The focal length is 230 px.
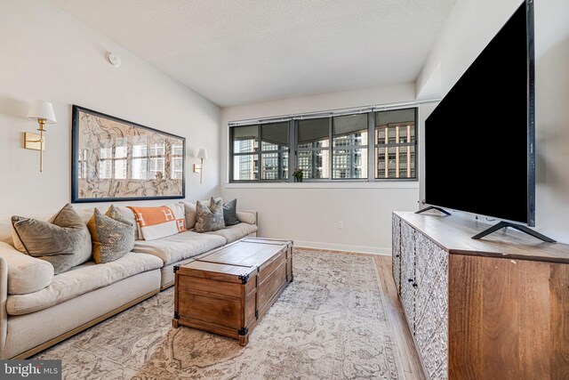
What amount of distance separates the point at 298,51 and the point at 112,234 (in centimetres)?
285

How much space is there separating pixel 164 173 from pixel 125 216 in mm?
1028

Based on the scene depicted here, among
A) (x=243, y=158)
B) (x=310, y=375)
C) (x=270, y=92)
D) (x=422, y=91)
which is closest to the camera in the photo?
(x=310, y=375)

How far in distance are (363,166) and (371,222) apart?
0.98m

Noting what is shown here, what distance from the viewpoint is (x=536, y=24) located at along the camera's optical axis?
110 centimetres

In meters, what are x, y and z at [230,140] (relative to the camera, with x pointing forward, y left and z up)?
(4.82, 1.14, 1.06)

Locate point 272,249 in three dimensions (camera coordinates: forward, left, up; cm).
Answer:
(227, 12, -59)

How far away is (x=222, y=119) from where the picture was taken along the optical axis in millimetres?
4793

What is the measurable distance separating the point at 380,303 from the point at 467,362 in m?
1.26

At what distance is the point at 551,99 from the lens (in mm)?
1016

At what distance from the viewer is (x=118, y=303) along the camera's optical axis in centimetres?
186

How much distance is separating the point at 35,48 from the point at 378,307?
387 cm

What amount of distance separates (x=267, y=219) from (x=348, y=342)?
117 inches

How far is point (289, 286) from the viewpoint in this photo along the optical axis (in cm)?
246

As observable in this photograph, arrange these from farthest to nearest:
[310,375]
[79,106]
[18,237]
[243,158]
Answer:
1. [243,158]
2. [79,106]
3. [18,237]
4. [310,375]

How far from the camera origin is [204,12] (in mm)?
2234

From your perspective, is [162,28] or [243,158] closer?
[162,28]

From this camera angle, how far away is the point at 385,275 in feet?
9.18

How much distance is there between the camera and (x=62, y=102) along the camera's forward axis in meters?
2.26

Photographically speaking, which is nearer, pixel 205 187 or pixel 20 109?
pixel 20 109

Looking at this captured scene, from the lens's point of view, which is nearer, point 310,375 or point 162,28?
point 310,375

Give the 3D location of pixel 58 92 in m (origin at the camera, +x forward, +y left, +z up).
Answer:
(2.23, 2.22, 0.95)

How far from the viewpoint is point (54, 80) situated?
7.24ft
